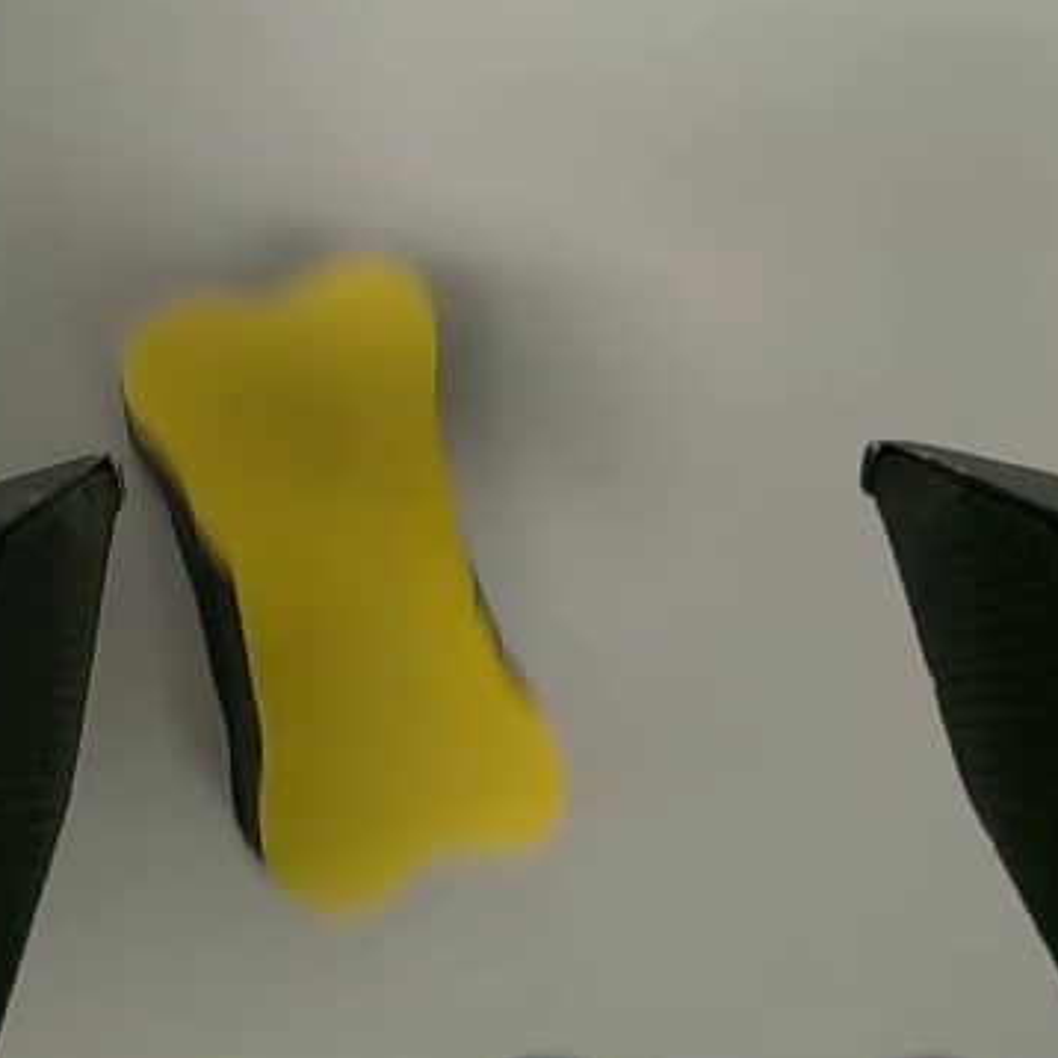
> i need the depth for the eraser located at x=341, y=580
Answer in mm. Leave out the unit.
143
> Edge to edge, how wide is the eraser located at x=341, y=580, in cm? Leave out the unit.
3.4
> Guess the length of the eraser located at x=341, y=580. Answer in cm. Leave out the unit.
7.3
